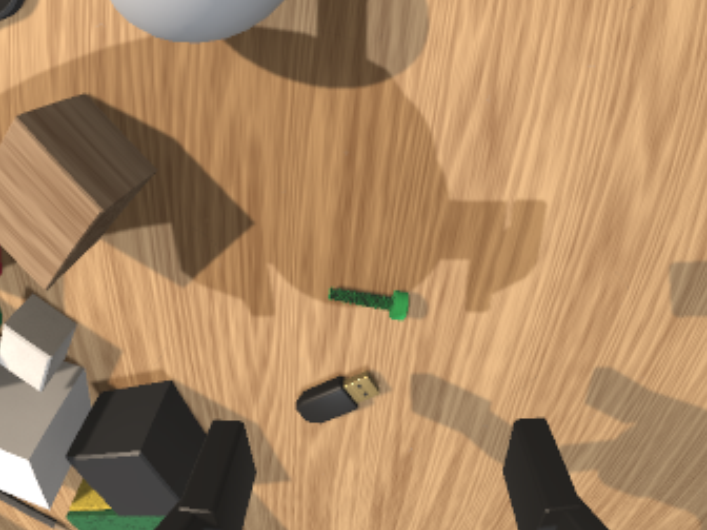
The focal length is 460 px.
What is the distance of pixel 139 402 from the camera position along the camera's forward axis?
19.4 cm

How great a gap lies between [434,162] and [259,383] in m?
0.125

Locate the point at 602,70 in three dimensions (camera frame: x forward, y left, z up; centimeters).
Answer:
(13.8, -8.7, 7.2)

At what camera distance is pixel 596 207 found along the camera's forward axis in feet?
0.531

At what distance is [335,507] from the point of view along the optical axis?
25.2 cm

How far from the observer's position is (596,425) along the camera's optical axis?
21.8 centimetres

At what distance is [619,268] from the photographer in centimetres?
17.3

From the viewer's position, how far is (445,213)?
16.6 cm

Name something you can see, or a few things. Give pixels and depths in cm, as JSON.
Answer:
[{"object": "bolt", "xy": [375, 301], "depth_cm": 17.5}, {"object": "block", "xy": [57, 186], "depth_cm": 11.8}, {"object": "plug", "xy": [335, 398], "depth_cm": 19.6}, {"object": "cube", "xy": [137, 449], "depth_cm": 16.6}]

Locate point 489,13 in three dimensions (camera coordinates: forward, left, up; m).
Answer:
(0.132, -0.043, 0.084)

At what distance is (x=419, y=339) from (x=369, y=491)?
11.3cm

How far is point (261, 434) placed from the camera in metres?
0.222

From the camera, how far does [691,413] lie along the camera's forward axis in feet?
0.706
